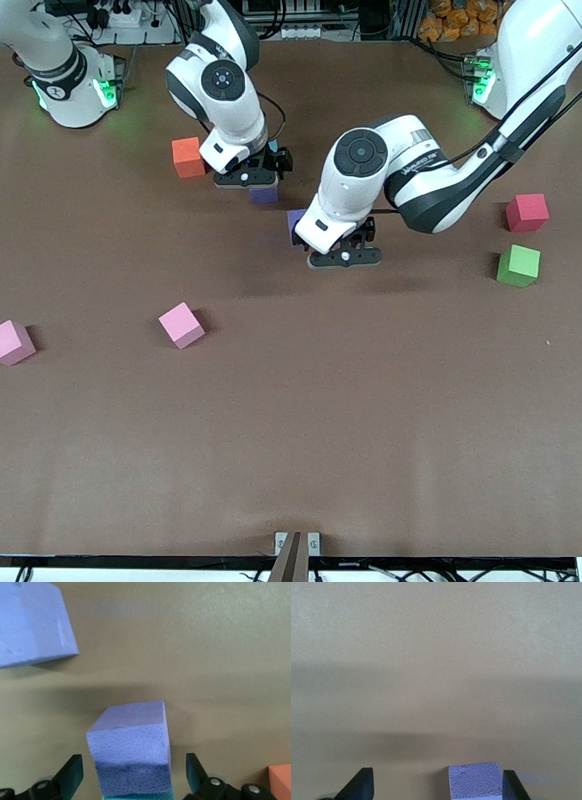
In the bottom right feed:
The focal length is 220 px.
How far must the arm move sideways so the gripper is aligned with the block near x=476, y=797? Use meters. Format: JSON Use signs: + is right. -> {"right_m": 0.033}
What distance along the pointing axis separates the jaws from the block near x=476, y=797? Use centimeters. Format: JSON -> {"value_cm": 4.2}
